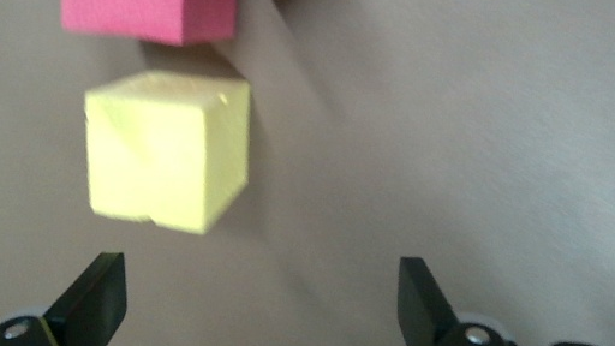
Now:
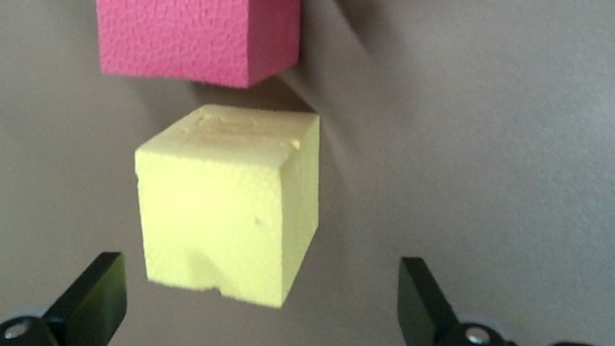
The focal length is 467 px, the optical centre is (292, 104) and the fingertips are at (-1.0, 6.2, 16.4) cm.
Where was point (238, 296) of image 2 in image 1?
[168, 223]
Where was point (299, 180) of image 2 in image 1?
[226, 131]
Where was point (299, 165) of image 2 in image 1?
[226, 118]
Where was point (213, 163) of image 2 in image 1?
[148, 103]
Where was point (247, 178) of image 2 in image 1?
[177, 118]
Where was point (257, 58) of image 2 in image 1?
[192, 22]
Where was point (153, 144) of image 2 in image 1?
[100, 89]
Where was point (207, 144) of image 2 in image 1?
[147, 92]
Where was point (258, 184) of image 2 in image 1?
[186, 124]
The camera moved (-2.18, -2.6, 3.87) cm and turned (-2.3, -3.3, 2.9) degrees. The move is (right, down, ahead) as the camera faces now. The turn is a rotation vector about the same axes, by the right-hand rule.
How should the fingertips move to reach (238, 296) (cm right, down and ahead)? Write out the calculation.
Same point in image 1: (168, 223)
Lens distortion: small
Corrected for the turn = (168, 223) rotated by (2.3, 3.3, -2.9) degrees = (203, 207)
Parallax in y = 207 − 296 = -89 px
Pixels from centre = 207 − 104 = 103 px
Depth = (focal length × move down − pixels from centre × move ahead) / parallax = (467 × (-2.6) − 103 × 3.87) / (-89) = (-1214.2 − 398.61) / (-89) = -1612.81 / (-89) = 18.1 cm
Right of the camera = (x − centre x) × depth / focal length = (238 − 292) × 18.1 / 467 = -2.1 cm
Down from the camera = (y − centre y) × depth / focal length = (296 − 104) × 18.1 / 467 = 7.4 cm
Offset = (right, down, depth) − fingertips = (-2.1, 7.4, 18.1) − (-1.0, 6.2, 16.4) = (-1.1, 1.2, 1.7) cm
Would the fingertips close on that exact spot? no
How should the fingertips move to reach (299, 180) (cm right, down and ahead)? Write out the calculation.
Same point in image 1: (226, 131)
Lens distortion: small
Corrected for the turn = (226, 131) rotated by (2.3, 3.3, -2.9) degrees = (254, 115)
Parallax in y = 115 − 180 = -65 px
Pixels from centre = 115 − 104 = 11 px
Depth = (focal length × move down − pixels from centre × move ahead) / parallax = (467 × (-2.6) − 11 × 3.87) / (-65) = (-1214.2 − 42.57) / (-65) = -1256.77 / (-65) = 19.3 cm
Right of the camera = (x − centre x) × depth / focal length = (299 − 292) × 19.3 / 467 = 0.3 cm
Down from the camera = (y − centre y) × depth / focal length = (180 − 104) × 19.3 / 467 = 3.1 cm
Offset = (right, down, depth) − fingertips = (0.3, 3.1, 19.3) − (-1.0, 6.2, 16.4) = (1.3, -3.1, 2.9) cm
Would the fingertips close on that exact spot? no
